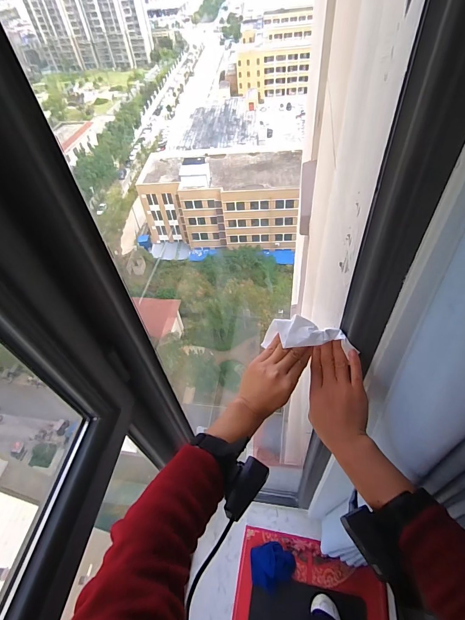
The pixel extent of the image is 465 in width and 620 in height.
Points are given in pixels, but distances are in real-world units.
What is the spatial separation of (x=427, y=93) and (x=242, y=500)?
17.08 inches

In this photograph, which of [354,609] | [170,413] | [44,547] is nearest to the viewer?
[44,547]

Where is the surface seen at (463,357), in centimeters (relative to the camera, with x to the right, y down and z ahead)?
(19.4, 4.0, 27.6)

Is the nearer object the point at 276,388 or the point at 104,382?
the point at 276,388

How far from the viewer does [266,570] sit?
1.13m

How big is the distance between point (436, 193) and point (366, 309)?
156 mm

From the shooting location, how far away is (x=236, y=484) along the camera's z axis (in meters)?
0.40

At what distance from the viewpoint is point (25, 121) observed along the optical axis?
0.30m

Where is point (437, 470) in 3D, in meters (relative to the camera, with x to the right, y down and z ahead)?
(0.252, 0.197, 0.404)

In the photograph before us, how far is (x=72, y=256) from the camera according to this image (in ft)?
1.32

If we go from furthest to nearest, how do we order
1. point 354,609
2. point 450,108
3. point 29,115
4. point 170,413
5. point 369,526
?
1. point 354,609
2. point 170,413
3. point 369,526
4. point 29,115
5. point 450,108

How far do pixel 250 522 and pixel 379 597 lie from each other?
1.537 ft

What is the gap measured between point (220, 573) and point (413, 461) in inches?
42.90

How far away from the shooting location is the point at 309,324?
1.486 feet

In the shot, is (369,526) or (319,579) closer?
(369,526)

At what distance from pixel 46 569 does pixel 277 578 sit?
0.98 metres

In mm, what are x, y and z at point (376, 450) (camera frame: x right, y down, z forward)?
(183, 178, 418)

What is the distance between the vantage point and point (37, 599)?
1.388ft

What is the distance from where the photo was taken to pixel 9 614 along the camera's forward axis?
0.40 metres

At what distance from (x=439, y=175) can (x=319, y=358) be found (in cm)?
28.4

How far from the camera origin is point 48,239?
37.9 cm

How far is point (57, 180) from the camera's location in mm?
341

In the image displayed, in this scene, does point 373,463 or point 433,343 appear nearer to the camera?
point 433,343
